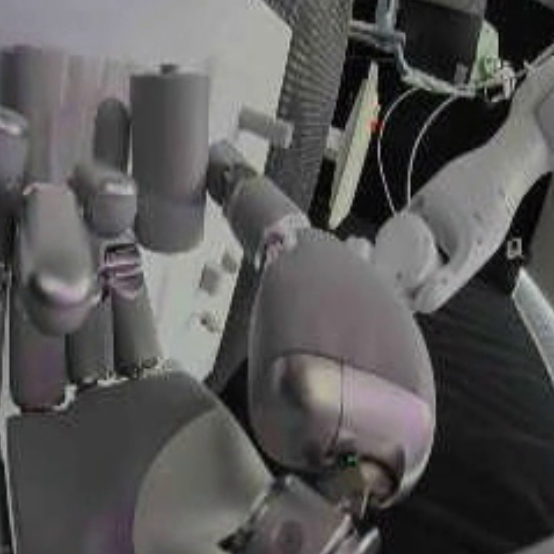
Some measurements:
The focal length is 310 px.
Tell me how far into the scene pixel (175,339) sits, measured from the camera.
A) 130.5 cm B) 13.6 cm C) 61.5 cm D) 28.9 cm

D

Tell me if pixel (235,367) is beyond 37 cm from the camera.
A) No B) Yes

B

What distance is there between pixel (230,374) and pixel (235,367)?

1.5 cm

